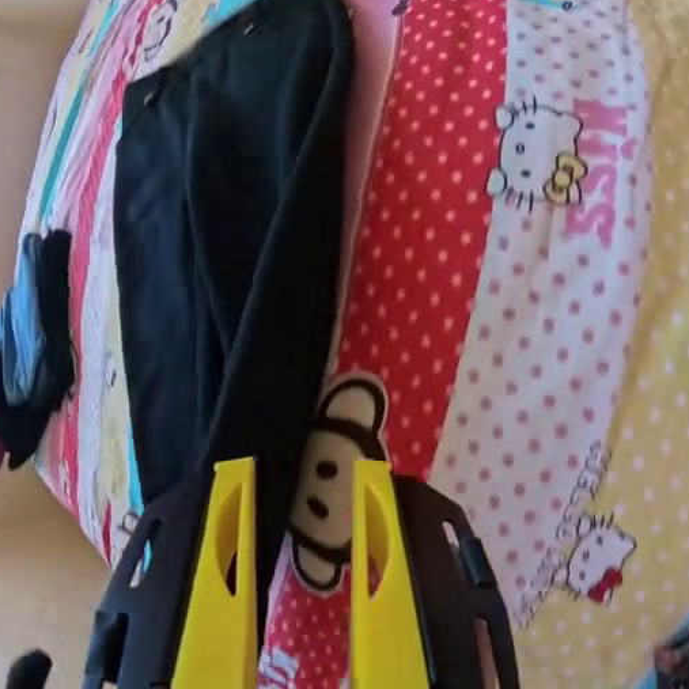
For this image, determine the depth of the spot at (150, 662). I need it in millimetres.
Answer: Somewhere near 44 mm.
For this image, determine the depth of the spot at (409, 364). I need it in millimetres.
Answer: Somewhere near 262 mm.
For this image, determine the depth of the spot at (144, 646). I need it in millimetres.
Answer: Somewhere near 47 mm.
